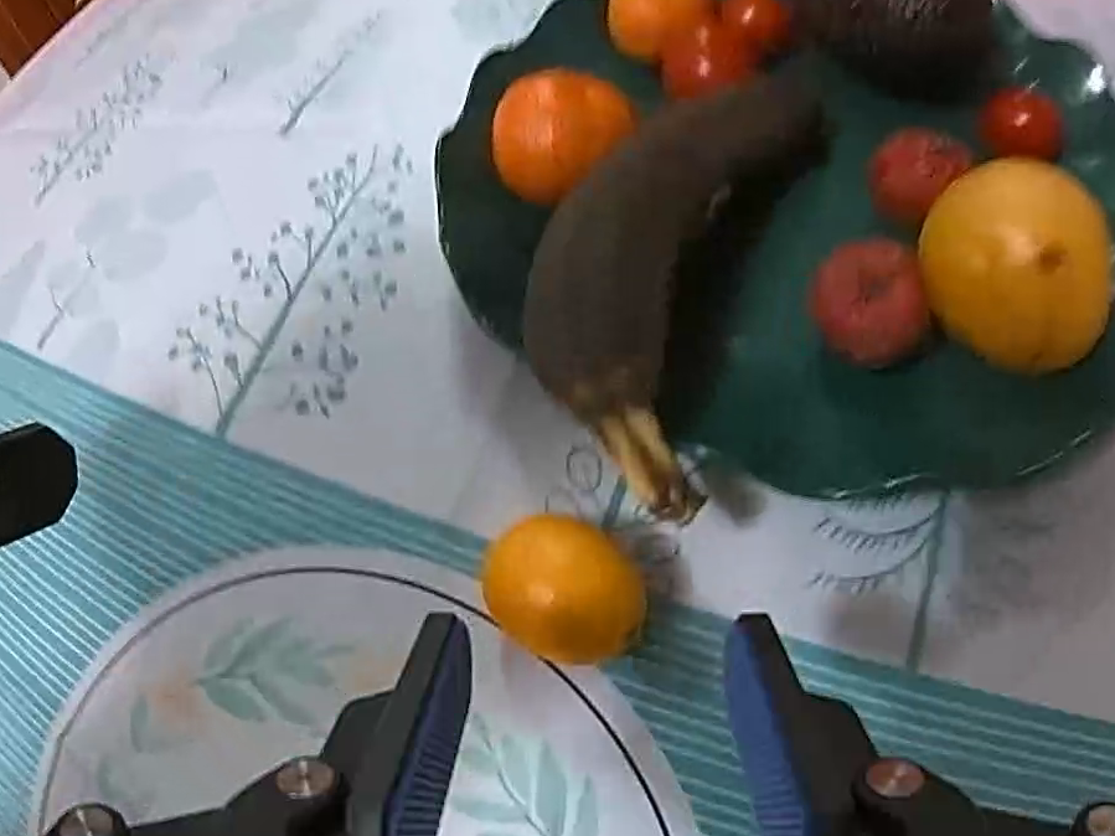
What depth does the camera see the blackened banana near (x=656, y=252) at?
The camera is 17.0 centimeters from the blackened banana near (x=656, y=252).
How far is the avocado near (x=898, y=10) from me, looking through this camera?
Close to 20.6 centimeters.
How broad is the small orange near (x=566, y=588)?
The small orange near (x=566, y=588): about 3.8 centimeters.
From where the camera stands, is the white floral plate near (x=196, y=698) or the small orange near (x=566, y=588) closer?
That's the small orange.
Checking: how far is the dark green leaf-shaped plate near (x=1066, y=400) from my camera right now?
Roughly 16.4 centimeters from the viewpoint.
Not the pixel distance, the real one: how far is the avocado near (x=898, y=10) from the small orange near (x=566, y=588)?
I get 20.7 centimeters.
